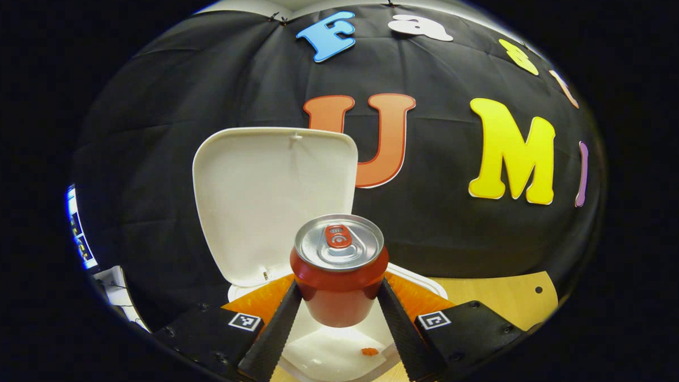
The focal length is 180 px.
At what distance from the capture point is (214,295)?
0.504 m

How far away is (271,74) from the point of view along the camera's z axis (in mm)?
478

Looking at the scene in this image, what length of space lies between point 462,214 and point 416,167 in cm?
18.2

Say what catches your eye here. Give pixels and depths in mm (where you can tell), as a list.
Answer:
- red pop can (338, 275): 88 mm
- white bin (332, 361)

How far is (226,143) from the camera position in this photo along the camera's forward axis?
118mm

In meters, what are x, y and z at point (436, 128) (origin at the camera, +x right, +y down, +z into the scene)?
(0.232, -0.176, 0.366)

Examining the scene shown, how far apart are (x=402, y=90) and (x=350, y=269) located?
482 millimetres

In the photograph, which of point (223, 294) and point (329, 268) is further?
point (223, 294)

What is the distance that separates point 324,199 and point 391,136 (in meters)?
0.292

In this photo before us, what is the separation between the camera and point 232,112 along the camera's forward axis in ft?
1.641

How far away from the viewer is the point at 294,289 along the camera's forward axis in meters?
0.110

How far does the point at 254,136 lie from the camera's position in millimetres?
134

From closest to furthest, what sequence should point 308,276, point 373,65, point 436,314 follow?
point 436,314 < point 308,276 < point 373,65

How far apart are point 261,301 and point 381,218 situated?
0.400m

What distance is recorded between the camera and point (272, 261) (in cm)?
18.4

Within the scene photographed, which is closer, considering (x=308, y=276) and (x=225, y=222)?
(x=308, y=276)

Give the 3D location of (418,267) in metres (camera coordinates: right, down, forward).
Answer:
(0.240, 0.264, 0.463)

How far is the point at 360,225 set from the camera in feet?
0.378
